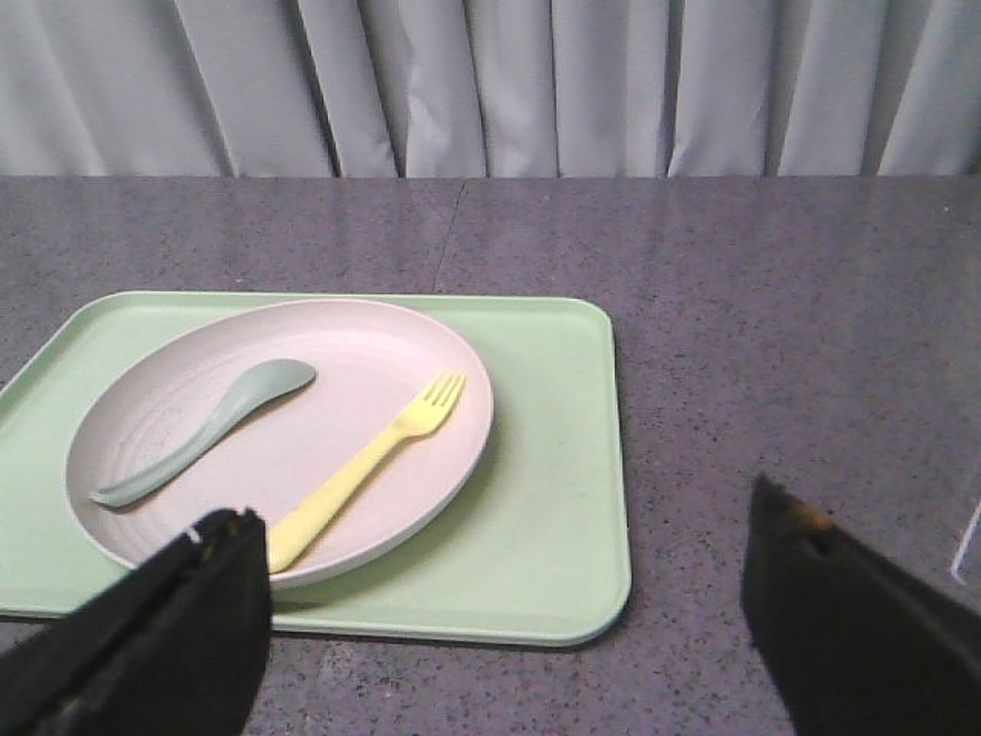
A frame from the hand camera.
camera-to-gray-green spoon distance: 45.4 cm
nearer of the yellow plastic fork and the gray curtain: the yellow plastic fork
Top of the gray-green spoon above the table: 2.2 cm
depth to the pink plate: 49.3 cm
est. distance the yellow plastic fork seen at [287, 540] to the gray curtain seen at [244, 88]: 48.9 cm
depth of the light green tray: 36.9 cm
